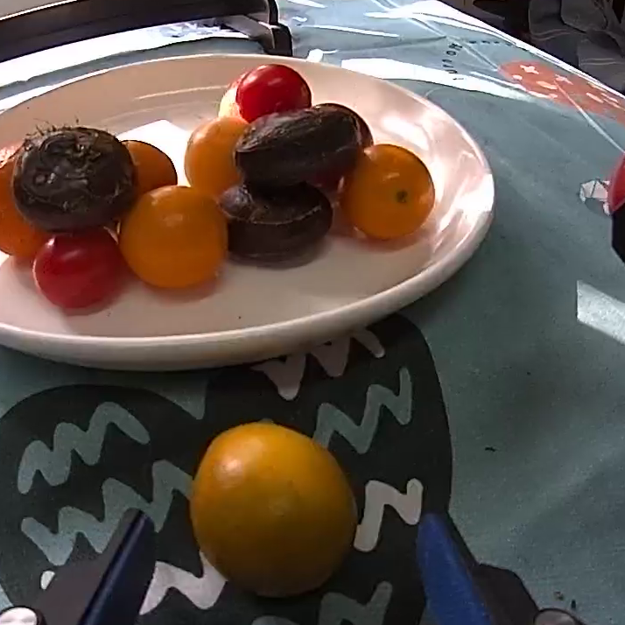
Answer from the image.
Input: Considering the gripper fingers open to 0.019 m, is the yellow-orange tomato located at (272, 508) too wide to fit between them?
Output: Yes
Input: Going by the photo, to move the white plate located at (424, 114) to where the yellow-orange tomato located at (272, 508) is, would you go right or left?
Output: Left
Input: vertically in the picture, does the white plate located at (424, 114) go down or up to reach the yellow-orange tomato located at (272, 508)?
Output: Down
